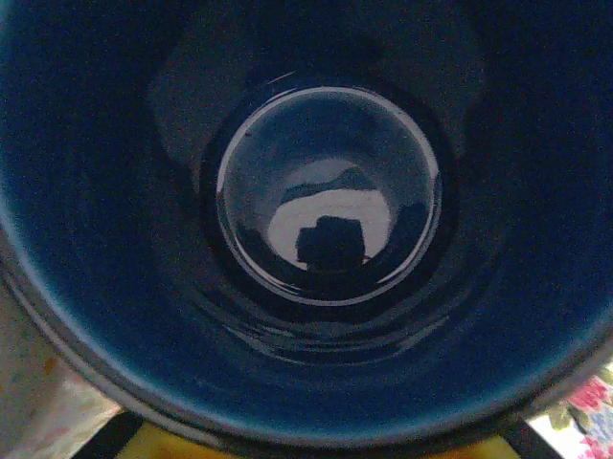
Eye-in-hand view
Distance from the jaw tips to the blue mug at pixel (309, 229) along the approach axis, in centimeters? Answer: 4.6 centimeters
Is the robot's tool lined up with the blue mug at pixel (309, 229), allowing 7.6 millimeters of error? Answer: no
